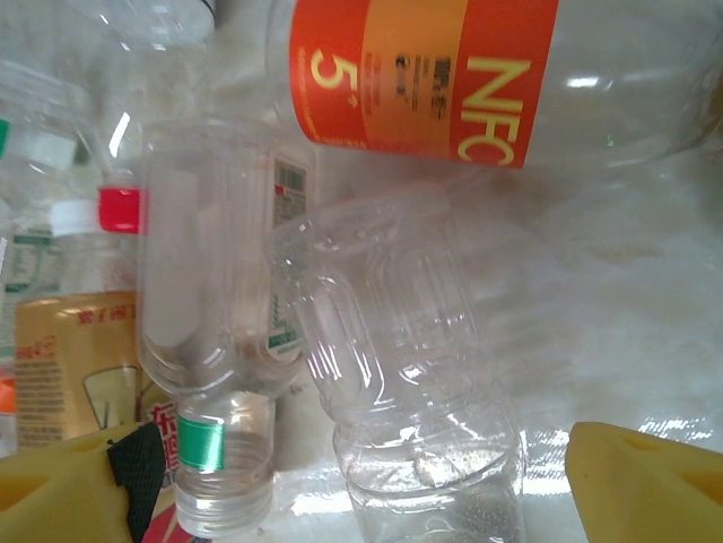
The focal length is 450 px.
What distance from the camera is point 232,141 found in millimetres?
162

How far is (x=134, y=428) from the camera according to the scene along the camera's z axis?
85mm

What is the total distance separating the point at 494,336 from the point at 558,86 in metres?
0.098

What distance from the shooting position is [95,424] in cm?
17.8

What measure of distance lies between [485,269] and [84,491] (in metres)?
0.147

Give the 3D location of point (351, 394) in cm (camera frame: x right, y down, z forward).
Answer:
(-0.4, 5.3, 20.0)

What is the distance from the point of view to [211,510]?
174 mm

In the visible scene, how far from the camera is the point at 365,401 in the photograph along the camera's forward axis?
0.648ft

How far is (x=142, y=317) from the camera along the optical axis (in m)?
0.171

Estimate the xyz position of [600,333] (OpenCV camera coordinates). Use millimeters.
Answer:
(88, 21, 163)

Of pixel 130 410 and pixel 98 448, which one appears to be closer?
pixel 98 448

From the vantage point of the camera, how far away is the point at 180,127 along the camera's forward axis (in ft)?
0.562

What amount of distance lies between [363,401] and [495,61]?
5.61 inches

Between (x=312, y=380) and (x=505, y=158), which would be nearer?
(x=505, y=158)

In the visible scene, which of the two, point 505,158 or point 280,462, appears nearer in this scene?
point 505,158

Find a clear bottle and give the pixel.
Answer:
(418,375)

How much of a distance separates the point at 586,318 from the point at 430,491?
96 mm

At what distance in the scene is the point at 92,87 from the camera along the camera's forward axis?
0.828 feet
